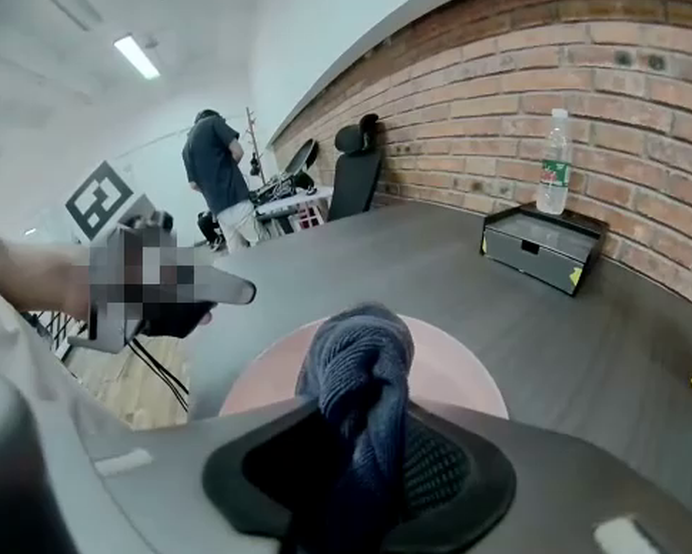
Which one is deeper in the image, the spot at (448, 426) or the cloth seen at (354, 374)?
Answer: cloth seen at (354, 374)
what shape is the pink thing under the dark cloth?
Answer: It looks round, like a plate or shallow dish.
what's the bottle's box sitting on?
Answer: a dark grey tabletop
Compute the depth of the plate seen at (470, 369) in camera coordinates. I need it in inches. Leave out the unit.
Answer: 6.7
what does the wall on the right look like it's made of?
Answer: It looks like it's made of brick.
Find the distance between the black box seen at (542, 249) and the camera. I need it in inches. Leave out the unit.
Answer: 10.7
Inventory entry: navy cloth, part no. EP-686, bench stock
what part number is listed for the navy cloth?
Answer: The part number listed is EP-686.
How much distance separates the camera from the spot at (515, 341), in inches? Leave out the unit.
Answer: 8.3
